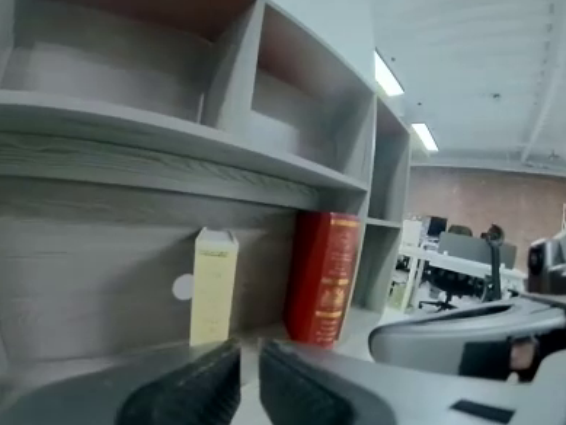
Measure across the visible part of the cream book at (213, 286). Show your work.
Physical size ≈ 4.3 cm
Opposite edges: (193, 285), (232, 288)
Size in the image = √((232 − 193)² + (288 − 285)²) = 39 px
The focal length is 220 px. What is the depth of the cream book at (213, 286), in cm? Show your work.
Depth = focal length × physical size / size in the image = 220 × 4.3 / 39 = 24.3 cm
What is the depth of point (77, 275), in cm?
25.6
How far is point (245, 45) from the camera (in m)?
0.22
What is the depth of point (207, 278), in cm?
23.0
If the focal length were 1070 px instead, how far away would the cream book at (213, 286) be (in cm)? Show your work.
Depth = focal length × physical size / size in the image = 1070 × 4.3 / 39 = 118.0 cm
